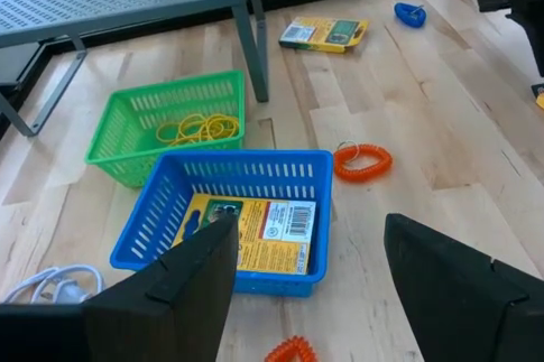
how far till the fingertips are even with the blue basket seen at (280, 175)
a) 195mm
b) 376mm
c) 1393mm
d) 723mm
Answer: a
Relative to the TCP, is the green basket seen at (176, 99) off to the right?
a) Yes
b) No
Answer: b
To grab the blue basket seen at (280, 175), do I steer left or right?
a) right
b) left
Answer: b
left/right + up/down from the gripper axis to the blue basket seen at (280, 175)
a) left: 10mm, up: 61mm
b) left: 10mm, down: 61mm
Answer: b
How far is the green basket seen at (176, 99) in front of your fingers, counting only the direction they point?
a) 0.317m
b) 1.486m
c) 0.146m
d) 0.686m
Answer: a
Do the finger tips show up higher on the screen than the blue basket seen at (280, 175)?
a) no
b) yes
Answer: a
